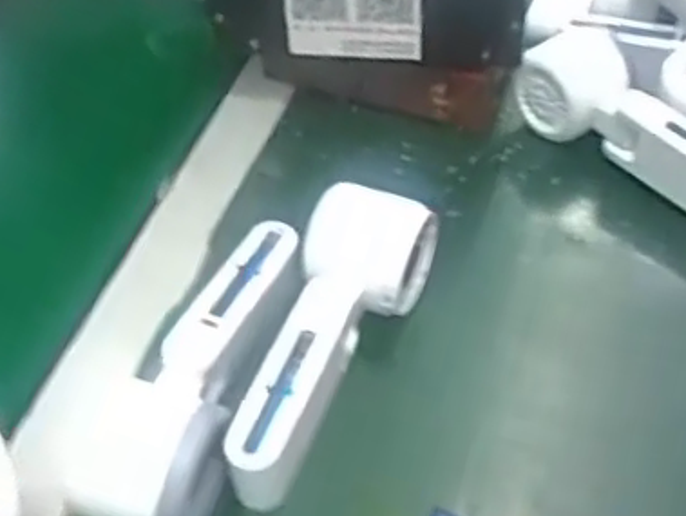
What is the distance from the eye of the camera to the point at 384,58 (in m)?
0.597

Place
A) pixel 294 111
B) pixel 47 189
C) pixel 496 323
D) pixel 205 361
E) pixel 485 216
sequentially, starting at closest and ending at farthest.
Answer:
pixel 205 361 < pixel 496 323 < pixel 485 216 < pixel 294 111 < pixel 47 189

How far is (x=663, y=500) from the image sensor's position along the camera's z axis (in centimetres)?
45.2

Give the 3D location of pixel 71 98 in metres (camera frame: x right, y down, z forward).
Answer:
(-0.331, -0.195, 1.290)

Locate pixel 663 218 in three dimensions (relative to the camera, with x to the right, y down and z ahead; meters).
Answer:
(0.177, -0.022, 0.570)

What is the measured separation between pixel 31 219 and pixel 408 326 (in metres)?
1.012

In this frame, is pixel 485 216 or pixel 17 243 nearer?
pixel 485 216

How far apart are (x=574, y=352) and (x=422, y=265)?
0.086m

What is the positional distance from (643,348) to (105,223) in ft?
3.393

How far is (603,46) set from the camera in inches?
23.65

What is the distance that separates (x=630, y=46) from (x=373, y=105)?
15.8cm

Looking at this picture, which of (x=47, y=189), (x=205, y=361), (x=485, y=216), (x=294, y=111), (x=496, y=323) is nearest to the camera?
(x=205, y=361)

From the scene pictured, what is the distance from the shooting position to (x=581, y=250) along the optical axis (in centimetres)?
55.5

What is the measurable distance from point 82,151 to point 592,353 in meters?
0.974

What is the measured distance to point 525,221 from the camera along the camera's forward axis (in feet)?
1.868

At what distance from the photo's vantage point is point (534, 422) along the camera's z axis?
48.2 cm

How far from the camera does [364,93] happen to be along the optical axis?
2.055 feet

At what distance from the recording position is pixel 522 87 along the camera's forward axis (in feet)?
1.993

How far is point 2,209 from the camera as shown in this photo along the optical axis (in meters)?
1.402

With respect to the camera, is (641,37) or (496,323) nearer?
(496,323)

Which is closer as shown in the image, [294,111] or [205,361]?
[205,361]

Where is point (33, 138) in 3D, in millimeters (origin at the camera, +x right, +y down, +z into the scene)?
(-388, -151, 1334)

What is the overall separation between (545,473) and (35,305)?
1133 mm
